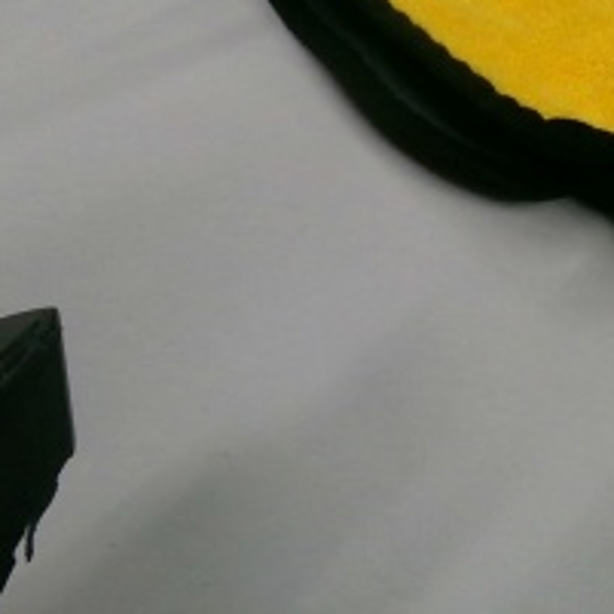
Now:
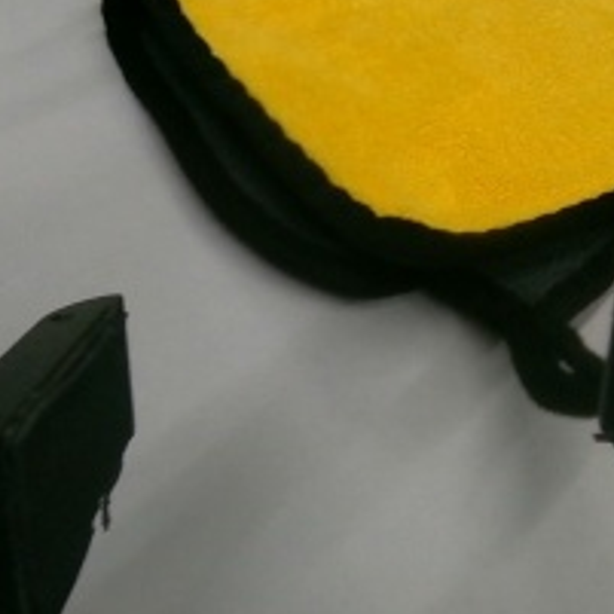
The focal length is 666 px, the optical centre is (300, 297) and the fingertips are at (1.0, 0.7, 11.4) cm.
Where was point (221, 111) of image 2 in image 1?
[387, 39]
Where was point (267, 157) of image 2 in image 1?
[436, 73]
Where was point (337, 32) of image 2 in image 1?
out of view
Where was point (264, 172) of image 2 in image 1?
[428, 91]
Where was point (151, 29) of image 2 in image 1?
out of view
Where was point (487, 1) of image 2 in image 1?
out of view
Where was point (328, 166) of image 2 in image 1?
[492, 80]
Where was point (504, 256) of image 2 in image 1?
out of view
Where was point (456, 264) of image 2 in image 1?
out of view
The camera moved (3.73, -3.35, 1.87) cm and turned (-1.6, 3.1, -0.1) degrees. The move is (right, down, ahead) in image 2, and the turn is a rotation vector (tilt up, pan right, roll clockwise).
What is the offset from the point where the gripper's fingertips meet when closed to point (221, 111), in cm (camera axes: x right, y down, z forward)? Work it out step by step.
Match in image 1: (387, 39)
Lens distortion: small
With the camera's turn undone = (387, 39) rotated by (1.6, -3.1, 0.1) degrees = (352, 19)
Disparity in x = 352 - 221 = 131 px
Pixels from centre = 352 - 300 = 52 px
Depth = (focal length * move right - pixels from centre * move ahead) / disparity = (666 * 3.73 - 52 * 1.87) / 131 = (2484.18 - 97.24) / 131 = 2386.94 / 131 = 18.2 cm
Right of the camera = (x - centre x) * depth / focal length = (221 - 300) * 18.2 / 666 = -2.2 cm
Down from the camera = (y - centre y) * depth / focal length = (111 - 297) * 18.2 / 666 = -5.1 cm
From the fingertips = (right, down, depth) - fingertips = (-2.2, -5.1, 18.2) - (1.0, 0.7, 11.4) = (-3.2, -5.8, 6.8) cm
Would the fingertips close on that exact spot? no
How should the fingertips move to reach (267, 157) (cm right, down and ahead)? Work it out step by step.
Match in image 1: (436, 73)
Lens distortion: small
With the camera's turn undone = (436, 73) rotated by (1.6, -3.1, 0.1) degrees = (400, 55)
Disparity in x = 400 - 267 = 133 px
Pixels from centre = 400 - 300 = 100 px
Depth = (focal length * move right - pixels from centre * move ahead) / disparity = (666 * 3.73 - 100 * 1.87) / 133 = (2484.18 - 187) / 133 = 2297.18 / 133 = 17.3 cm
Right of the camera = (x - centre x) * depth / focal length = (267 - 300) * 17.3 / 666 = -0.9 cm
Down from the camera = (y - centre y) * depth / focal length = (157 - 297) * 17.3 / 666 = -3.6 cm
From the fingertips = (right, down, depth) - fingertips = (-0.9, -3.6, 17.3) - (1.0, 0.7, 11.4) = (-1.9, -4.3, 5.9) cm
Would the fingertips close on that exact spot? no
